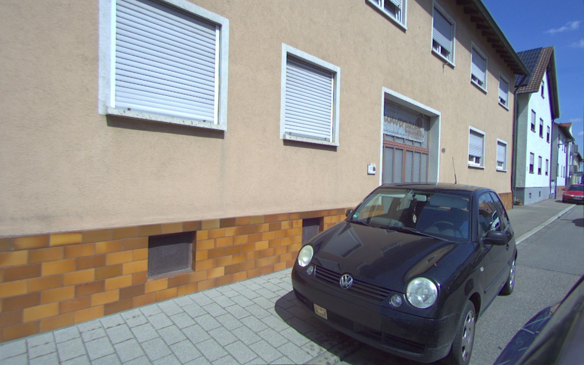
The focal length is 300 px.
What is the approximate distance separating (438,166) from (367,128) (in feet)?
13.2

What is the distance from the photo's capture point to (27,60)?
260 cm

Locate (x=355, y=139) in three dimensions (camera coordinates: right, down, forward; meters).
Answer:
(1.33, -0.75, 5.97)

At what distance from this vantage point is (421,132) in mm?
8671

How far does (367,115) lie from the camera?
20.5ft

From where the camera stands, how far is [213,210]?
152 inches

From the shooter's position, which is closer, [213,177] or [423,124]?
[213,177]

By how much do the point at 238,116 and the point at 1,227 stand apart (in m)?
2.64

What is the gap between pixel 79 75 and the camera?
2.87m

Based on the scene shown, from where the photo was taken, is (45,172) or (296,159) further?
(296,159)

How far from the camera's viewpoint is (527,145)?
18.8 metres

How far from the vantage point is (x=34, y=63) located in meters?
2.63

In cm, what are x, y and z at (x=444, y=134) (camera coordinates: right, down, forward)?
(477, -130, 921)

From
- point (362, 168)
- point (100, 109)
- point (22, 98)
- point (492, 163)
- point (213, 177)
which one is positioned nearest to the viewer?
point (22, 98)

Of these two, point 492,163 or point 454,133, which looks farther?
point 492,163

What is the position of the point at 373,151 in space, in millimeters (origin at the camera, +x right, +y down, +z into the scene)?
(1816, -567, 6445)

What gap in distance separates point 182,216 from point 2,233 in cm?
156

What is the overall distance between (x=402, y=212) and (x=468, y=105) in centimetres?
790

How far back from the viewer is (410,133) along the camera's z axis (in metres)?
8.21

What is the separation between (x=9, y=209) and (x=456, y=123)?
1090cm

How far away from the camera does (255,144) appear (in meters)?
4.33

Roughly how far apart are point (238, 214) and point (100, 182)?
5.57 feet

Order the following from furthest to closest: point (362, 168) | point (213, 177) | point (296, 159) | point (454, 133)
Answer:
point (454, 133), point (362, 168), point (296, 159), point (213, 177)
